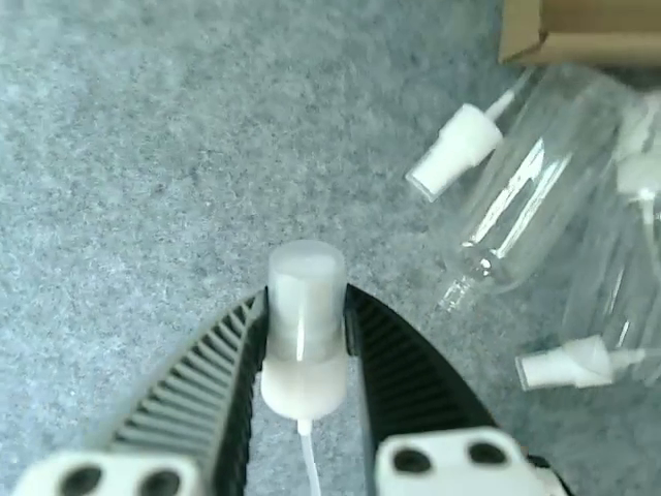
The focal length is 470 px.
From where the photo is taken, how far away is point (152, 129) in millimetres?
240

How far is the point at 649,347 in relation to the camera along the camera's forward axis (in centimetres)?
23.1

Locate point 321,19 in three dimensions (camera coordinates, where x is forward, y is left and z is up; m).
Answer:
(0.220, 0.004, 0.109)

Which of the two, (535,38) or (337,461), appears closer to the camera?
(535,38)

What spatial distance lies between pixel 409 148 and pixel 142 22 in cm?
14.6

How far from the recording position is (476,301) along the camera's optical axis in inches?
9.31

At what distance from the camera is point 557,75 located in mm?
211

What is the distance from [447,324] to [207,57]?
18.1 cm

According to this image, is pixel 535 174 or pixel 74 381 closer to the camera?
pixel 535 174

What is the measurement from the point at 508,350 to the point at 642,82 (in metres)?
0.139

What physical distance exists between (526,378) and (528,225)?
3.12 inches

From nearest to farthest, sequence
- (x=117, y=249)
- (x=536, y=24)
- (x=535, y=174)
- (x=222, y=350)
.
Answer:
(x=222, y=350) < (x=536, y=24) < (x=535, y=174) < (x=117, y=249)

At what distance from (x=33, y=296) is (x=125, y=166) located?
0.097 metres

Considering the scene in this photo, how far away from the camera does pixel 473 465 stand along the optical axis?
0.073 meters

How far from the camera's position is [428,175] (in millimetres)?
206

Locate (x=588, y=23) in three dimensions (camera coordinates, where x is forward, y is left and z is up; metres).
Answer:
(0.202, -0.112, 0.098)

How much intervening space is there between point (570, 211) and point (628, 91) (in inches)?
2.27

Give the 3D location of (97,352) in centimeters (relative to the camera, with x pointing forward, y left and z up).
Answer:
(27.1, 13.4, -5.9)

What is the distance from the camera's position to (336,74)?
0.224 meters

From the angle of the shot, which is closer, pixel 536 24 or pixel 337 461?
pixel 536 24

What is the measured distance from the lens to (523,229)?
0.740 ft

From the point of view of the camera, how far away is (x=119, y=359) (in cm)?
27.0

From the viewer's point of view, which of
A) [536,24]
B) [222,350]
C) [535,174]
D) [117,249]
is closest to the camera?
[222,350]
